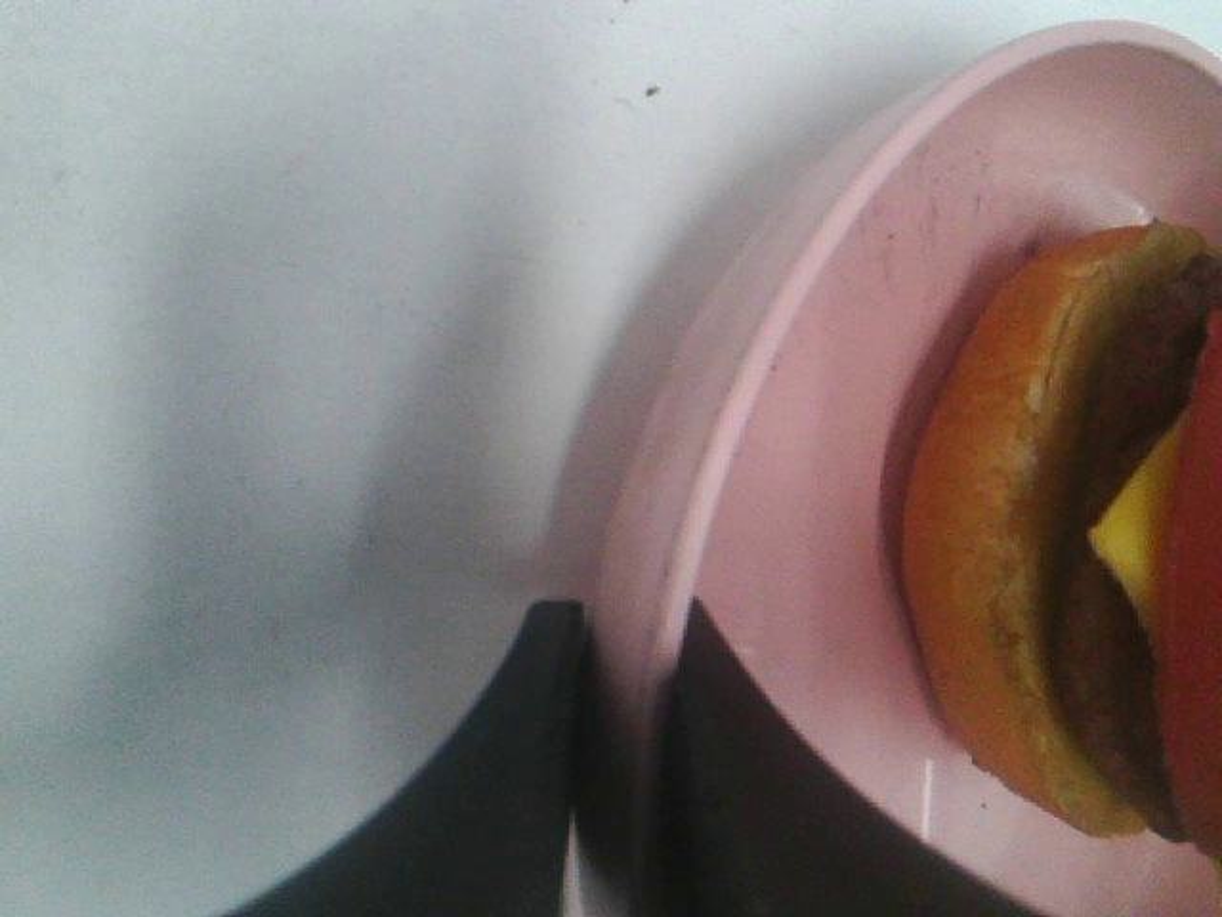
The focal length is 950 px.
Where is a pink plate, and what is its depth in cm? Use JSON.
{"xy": [766, 476], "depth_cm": 14.2}
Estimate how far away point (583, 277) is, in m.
0.147
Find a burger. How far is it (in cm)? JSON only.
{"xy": [1062, 545], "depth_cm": 13.6}
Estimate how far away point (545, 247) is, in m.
0.143
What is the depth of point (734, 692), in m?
0.092
